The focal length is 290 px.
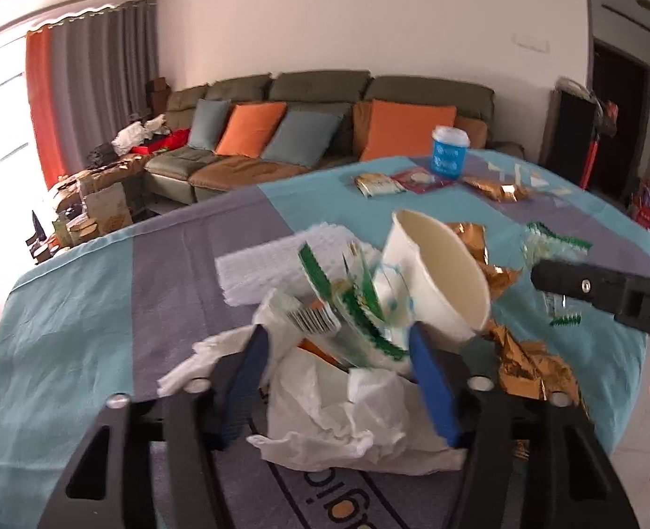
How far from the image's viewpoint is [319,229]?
25.7 cm

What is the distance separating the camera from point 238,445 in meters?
0.12

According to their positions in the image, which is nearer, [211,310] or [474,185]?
[211,310]

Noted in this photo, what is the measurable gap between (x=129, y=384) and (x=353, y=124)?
5.160 ft

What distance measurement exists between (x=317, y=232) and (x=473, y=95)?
4.645ft

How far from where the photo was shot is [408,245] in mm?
119

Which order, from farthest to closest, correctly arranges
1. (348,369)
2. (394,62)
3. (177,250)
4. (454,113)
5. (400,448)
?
(394,62), (454,113), (177,250), (348,369), (400,448)

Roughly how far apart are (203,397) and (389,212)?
28.2cm

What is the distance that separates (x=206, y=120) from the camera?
1871 mm

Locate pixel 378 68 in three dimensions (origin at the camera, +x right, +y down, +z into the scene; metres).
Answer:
(0.315, -1.205, 1.457)

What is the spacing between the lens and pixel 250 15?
5.489ft

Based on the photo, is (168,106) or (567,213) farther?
(168,106)

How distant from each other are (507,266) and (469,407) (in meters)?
0.21

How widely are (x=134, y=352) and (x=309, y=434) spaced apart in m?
0.14

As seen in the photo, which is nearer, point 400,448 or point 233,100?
point 400,448

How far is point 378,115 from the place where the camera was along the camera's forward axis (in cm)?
126.0

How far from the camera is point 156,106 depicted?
2594 millimetres

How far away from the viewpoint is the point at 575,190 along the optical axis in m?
0.39

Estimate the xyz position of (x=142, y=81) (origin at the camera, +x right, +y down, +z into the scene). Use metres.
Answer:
(-2.324, -2.231, 2.517)

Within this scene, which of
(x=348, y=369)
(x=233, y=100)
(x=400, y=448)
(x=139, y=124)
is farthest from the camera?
(x=139, y=124)

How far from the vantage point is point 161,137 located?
217.3 cm

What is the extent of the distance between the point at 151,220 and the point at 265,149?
1.50 metres

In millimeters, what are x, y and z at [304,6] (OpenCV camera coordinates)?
(-173, -1829, 1434)
